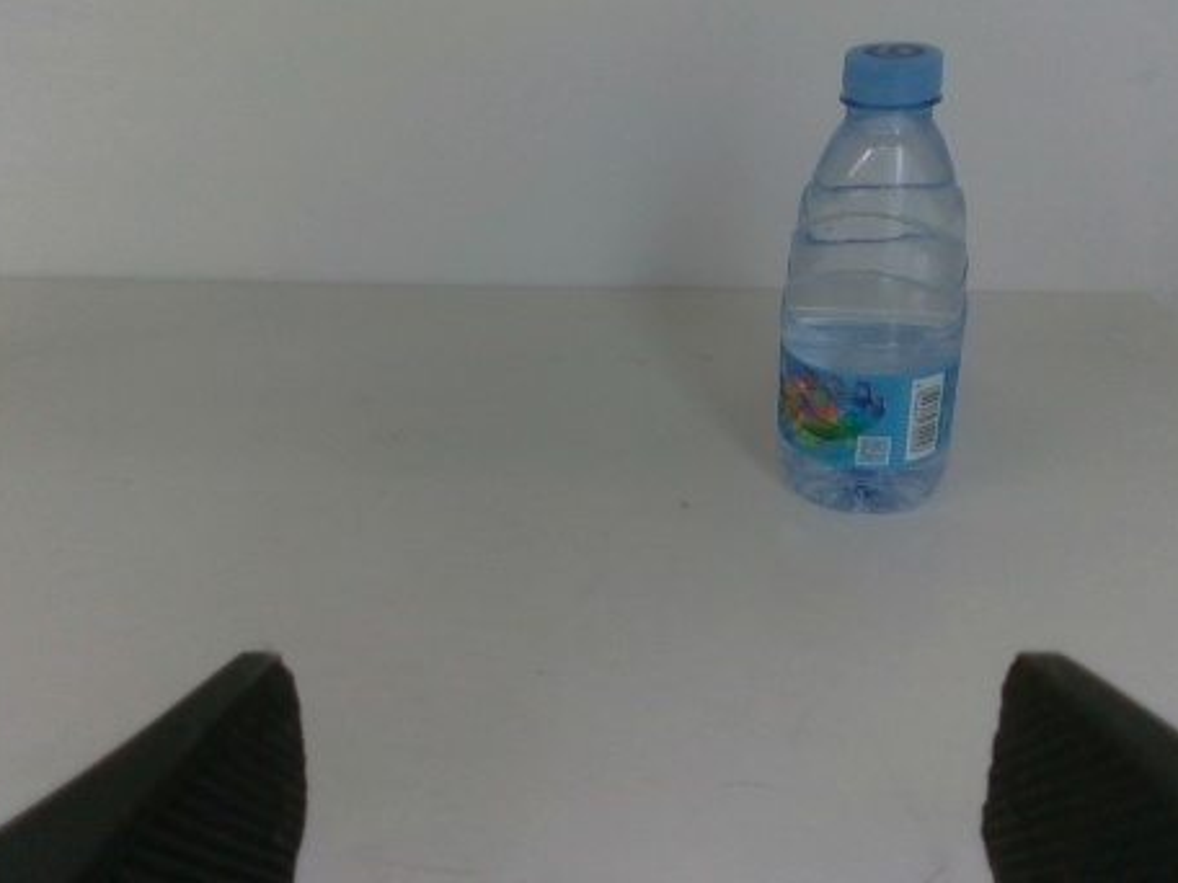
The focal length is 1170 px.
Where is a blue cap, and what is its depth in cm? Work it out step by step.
Position in the image: (895, 68)
Edges: (846, 74), (941, 74)
Apparent span = 941 - 846 = 95 px
Real span ≈ 3.0 cm
Distance from the camera = focal length × real span / apparent span = 1170 × 3.0 / 95 = 36.9 cm
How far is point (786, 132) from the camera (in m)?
0.606
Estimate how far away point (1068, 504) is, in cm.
44.7
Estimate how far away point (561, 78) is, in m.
0.606
